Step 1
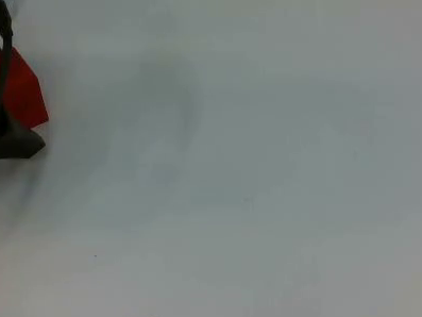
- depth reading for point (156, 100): 22.7 in
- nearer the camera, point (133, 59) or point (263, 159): point (263, 159)
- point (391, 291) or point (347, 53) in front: point (391, 291)
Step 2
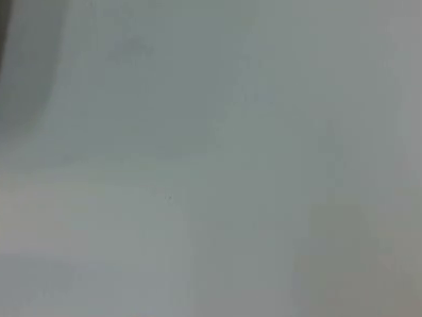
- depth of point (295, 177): 18.2 in
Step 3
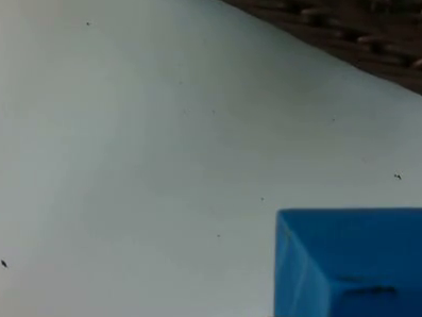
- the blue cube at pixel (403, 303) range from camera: 4.0 in
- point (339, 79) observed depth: 11.8 in
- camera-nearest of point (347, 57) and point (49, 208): point (347, 57)
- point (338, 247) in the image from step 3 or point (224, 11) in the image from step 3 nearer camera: point (338, 247) in the image from step 3
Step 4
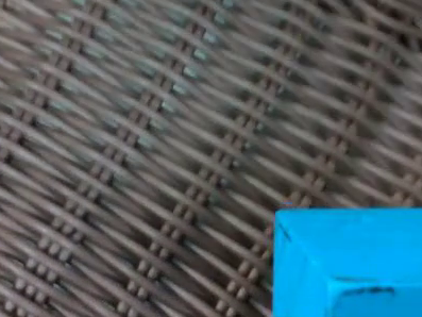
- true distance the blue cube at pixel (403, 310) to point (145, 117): 3.5 in
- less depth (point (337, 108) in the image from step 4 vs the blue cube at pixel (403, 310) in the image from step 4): the blue cube at pixel (403, 310) in the image from step 4
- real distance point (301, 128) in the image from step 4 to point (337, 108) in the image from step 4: 0.4 in
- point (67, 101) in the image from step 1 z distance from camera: 22.7 in
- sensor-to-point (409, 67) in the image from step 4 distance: 6.9 in
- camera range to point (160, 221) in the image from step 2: 18.0 in
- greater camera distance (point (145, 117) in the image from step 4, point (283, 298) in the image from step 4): point (145, 117) in the image from step 4
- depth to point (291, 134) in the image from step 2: 18.9 in
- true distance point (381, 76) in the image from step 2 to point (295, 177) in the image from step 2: 4.2 in
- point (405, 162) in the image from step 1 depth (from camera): 20.6 in
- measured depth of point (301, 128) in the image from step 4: 6.7 in
